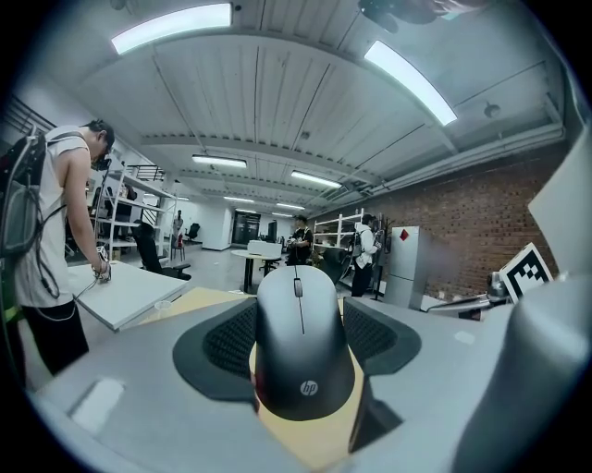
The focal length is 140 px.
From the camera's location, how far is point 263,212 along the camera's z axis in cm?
511.0

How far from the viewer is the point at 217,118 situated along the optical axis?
1.67m

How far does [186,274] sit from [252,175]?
328.7 cm

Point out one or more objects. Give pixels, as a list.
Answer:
- mouse [303, 366]

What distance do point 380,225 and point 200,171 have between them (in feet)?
17.43

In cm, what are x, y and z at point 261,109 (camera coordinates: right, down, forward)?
(-52.4, -175.5, 156.5)

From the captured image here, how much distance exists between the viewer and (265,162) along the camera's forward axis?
3.08 m

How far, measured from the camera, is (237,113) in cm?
160.5

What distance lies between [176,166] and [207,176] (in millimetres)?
1067

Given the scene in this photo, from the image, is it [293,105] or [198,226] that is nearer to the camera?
[293,105]

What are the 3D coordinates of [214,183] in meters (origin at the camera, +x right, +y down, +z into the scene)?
(-2.898, -1.708, 4.250)

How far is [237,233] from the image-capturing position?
4.98 metres

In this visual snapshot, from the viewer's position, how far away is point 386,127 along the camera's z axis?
5.142ft

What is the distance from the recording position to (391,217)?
2877 mm

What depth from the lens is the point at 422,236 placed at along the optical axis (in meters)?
1.81

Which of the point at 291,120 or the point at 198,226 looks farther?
the point at 198,226

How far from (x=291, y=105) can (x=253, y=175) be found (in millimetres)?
2608

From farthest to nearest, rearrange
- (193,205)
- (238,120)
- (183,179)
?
(193,205)
(183,179)
(238,120)
